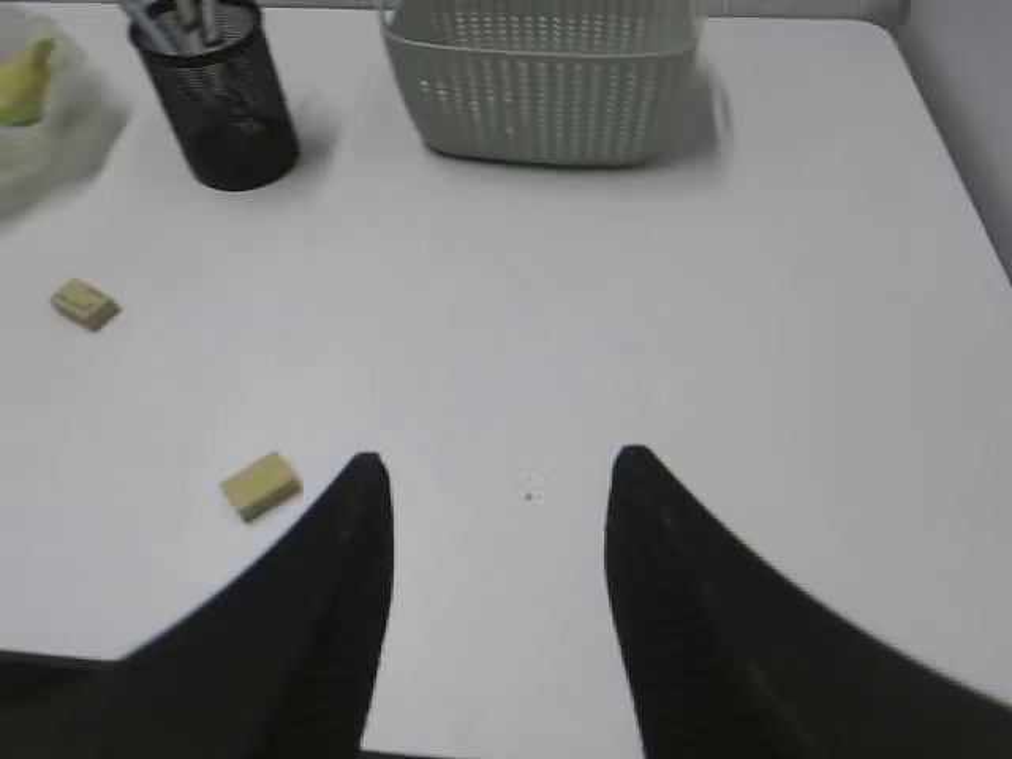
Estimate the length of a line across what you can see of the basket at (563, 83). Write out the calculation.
Physical span ≈ 17.2 cm
Opposite edges: (399, 83), (685, 83)
Apparent span = 685 - 399 = 286 px
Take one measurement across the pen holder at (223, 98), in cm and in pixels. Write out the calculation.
Physical span ≈ 6.9 cm
Opposite edges: (166, 114), (279, 82)
Apparent span = √((279 - 166)² + (114 - 82)²) = 117 px
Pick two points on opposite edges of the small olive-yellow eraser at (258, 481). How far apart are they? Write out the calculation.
Physical span ≈ 2.1 cm
Opposite edges: (250, 467), (274, 506)
Apparent span = √((274 - 250)² + (506 - 467)²) = 46 px
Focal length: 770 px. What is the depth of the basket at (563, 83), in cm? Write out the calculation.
Depth = focal length · physical span / apparent span = 770 · 17.2 / 286 = 46.3 cm
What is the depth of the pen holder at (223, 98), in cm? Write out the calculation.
Depth = focal length · physical span / apparent span = 770 · 6.9 / 117 = 45.4 cm
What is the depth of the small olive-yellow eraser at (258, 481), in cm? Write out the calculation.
Depth = focal length · physical span / apparent span = 770 · 2.1 / 46 = 35.2 cm
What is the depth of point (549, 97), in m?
0.464
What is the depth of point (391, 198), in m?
0.494
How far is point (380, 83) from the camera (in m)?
0.574
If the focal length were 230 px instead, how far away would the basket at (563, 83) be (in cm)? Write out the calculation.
Depth = focal length · physical span / apparent span = 230 · 17.2 / 286 = 13.8 cm
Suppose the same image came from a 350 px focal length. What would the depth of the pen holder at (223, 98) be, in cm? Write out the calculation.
Depth = focal length · physical span / apparent span = 350 · 6.9 / 117 = 20.6 cm
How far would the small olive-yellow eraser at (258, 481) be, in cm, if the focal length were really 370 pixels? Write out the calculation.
Depth = focal length · physical span / apparent span = 370 · 2.1 / 46 = 16.9 cm
